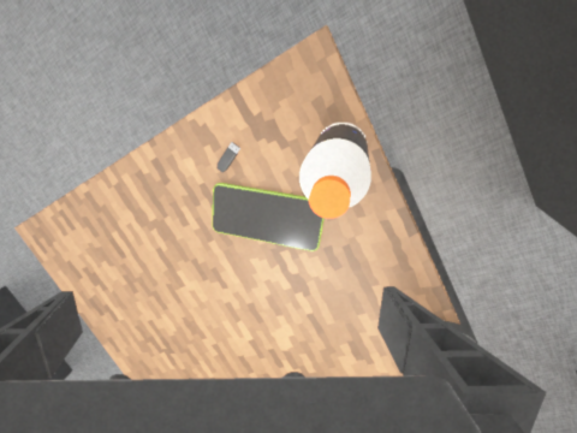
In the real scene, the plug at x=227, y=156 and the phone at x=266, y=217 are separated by 97mm, point to point.
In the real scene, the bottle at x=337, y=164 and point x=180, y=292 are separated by 401mm, point to point.
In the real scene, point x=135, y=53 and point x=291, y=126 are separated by 1139mm, point to point.
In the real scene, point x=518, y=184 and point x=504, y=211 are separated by 98mm, point to point.
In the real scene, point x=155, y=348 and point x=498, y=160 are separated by 1171mm, point to point.
